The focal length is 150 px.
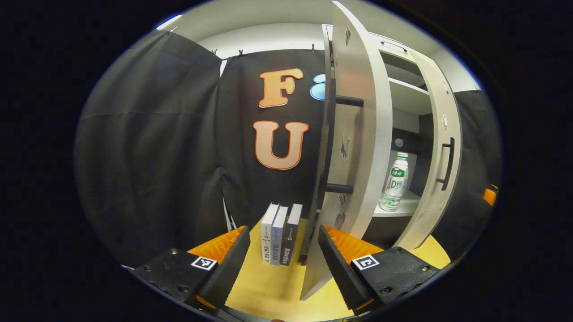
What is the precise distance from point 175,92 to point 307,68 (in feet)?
2.657

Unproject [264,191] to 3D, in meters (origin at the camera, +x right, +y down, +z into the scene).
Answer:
(-0.134, 0.207, 0.881)

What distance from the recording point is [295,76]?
2.451ft

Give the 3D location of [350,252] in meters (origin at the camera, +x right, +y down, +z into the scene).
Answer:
(0.049, 0.077, 0.080)

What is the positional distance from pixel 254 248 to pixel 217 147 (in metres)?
0.672

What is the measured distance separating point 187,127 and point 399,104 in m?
1.044

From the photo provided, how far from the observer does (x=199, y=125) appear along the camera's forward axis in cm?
68.3

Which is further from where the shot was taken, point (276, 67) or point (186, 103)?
point (276, 67)

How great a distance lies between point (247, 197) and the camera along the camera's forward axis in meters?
0.932

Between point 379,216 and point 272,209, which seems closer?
point 379,216

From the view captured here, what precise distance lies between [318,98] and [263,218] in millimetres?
744

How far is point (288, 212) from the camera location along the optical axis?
0.525m

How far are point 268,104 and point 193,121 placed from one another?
456 mm

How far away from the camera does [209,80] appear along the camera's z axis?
0.693 meters

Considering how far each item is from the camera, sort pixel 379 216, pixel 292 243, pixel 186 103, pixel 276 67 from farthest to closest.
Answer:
pixel 276 67, pixel 186 103, pixel 292 243, pixel 379 216

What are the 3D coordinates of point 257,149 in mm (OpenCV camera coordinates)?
(-170, -93, 841)

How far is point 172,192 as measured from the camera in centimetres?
53.2

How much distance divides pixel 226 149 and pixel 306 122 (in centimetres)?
51.8

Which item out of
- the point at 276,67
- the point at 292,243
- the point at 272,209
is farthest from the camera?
the point at 276,67

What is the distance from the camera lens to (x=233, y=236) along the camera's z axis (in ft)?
0.366

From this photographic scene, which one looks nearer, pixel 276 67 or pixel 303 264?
pixel 303 264

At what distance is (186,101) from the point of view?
57.5 cm

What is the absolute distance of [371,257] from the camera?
0.060m
